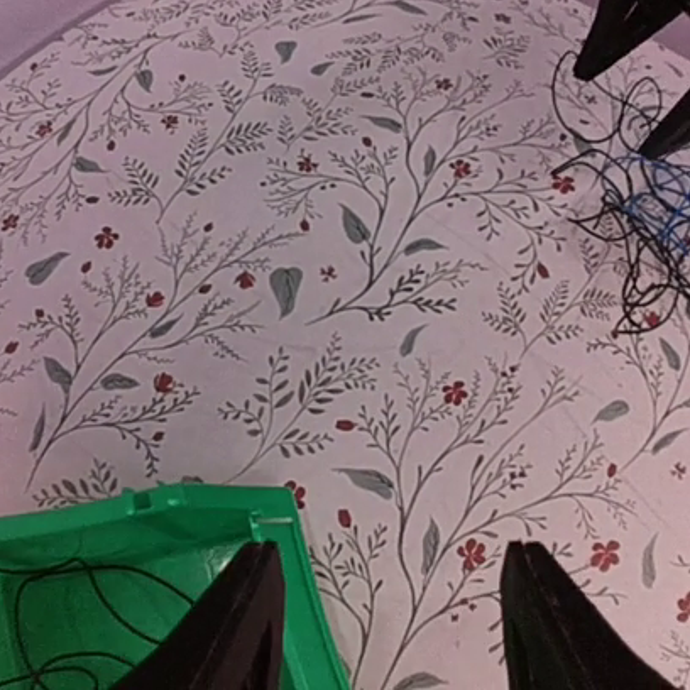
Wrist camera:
In this image, the depth of the green divided bin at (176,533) is roughly 227 mm.
Relative to the end effector, the green divided bin falls on the left.
